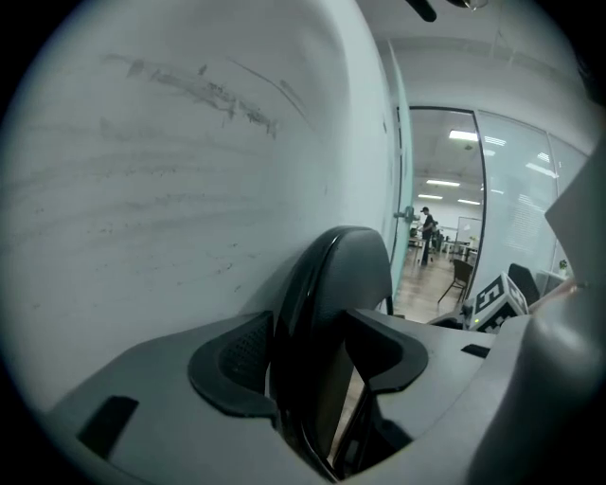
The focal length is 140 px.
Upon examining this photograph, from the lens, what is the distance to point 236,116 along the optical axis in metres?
0.055

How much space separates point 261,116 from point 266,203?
5.3 centimetres

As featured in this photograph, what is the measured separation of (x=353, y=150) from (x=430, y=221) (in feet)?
16.594

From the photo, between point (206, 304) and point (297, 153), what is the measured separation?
115mm

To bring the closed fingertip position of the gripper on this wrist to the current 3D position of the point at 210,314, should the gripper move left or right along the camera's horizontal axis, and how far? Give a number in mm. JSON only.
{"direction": "left", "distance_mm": 57}

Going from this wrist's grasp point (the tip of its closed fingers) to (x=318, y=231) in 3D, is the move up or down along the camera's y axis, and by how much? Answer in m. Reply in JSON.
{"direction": "up", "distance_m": 0.064}

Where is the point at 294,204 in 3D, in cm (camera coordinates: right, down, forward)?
(-0.9, -2.9, 10.6)

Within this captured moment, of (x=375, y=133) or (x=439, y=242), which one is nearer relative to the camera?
(x=375, y=133)

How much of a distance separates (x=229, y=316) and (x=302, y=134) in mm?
140

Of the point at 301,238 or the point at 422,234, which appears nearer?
the point at 301,238

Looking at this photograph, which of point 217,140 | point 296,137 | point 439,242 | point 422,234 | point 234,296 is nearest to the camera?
point 217,140

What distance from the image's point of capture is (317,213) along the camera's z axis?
0.447 feet

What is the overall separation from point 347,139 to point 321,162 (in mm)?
98

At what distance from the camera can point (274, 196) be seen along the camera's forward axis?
88 millimetres

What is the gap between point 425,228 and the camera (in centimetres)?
360.1

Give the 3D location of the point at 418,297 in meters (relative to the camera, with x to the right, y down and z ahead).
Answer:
(1.663, 0.834, 1.740)

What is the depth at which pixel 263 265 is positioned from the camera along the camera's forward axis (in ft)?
0.292

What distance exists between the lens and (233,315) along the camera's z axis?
0.240 feet

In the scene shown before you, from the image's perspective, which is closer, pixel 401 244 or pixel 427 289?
pixel 401 244

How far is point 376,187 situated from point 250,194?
1.432 feet

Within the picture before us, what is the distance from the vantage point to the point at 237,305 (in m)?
0.075

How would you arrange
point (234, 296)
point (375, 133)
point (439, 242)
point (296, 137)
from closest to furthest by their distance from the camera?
point (234, 296) → point (296, 137) → point (375, 133) → point (439, 242)

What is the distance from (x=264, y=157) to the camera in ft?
0.250

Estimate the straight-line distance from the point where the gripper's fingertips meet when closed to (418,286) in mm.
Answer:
2881

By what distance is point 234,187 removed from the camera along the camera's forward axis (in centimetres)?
6.5

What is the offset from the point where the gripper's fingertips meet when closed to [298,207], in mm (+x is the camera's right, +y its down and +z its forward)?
(-14, -81, 1)

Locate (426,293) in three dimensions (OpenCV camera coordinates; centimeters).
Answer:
(194.8, 83.0, 185.0)
